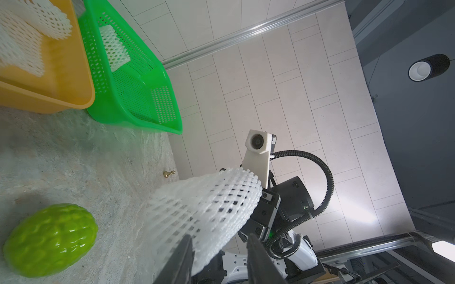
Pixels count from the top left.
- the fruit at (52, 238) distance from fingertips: 0.198m
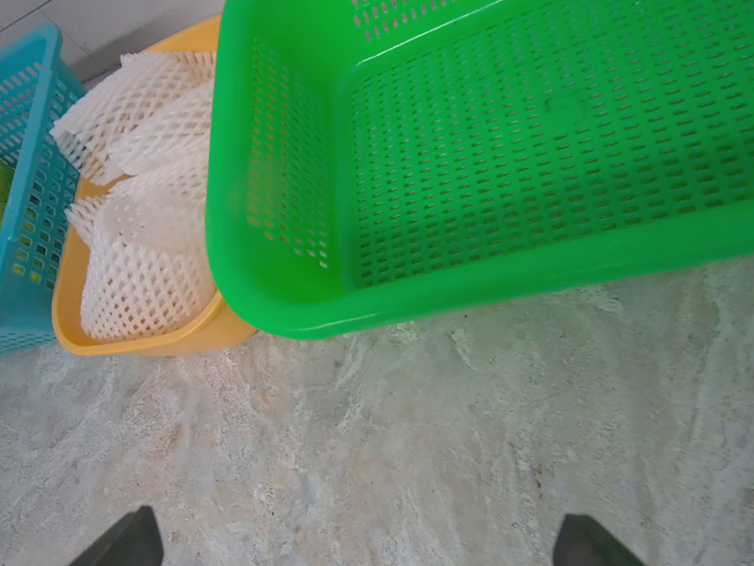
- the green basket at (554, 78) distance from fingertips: 0.284m
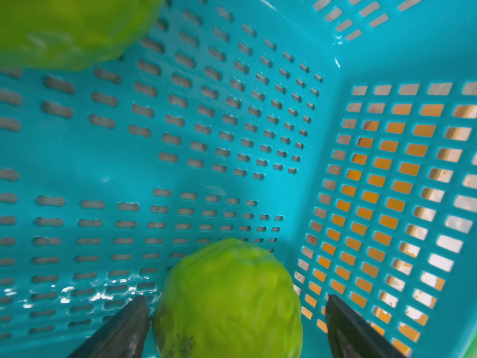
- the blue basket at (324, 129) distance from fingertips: 0.126m
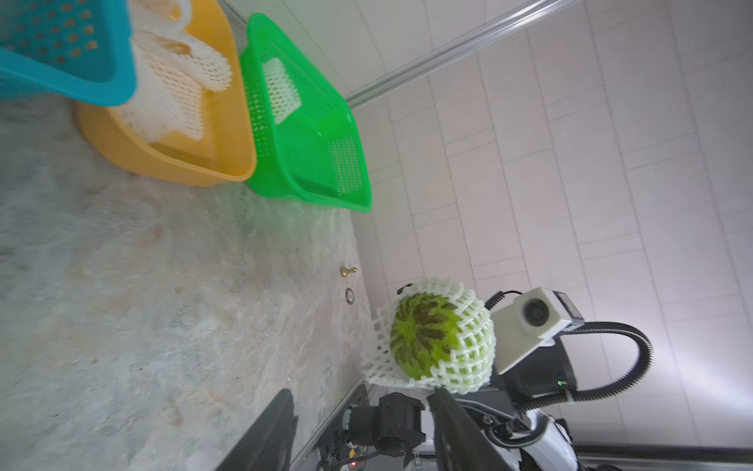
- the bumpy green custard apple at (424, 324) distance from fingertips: 0.101m
